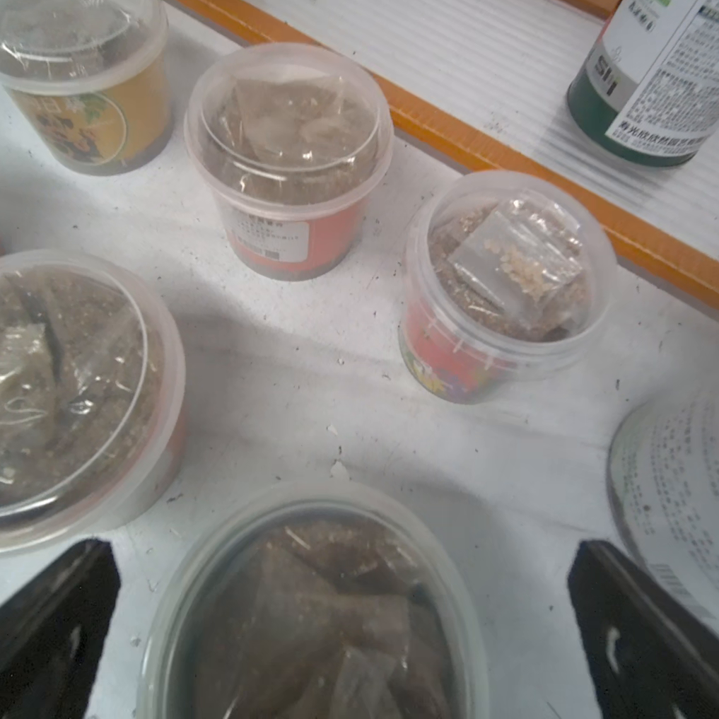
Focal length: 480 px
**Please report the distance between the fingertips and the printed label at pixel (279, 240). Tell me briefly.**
The printed label at pixel (279, 240) sits 12.4 centimeters from the gripper's fingertips.

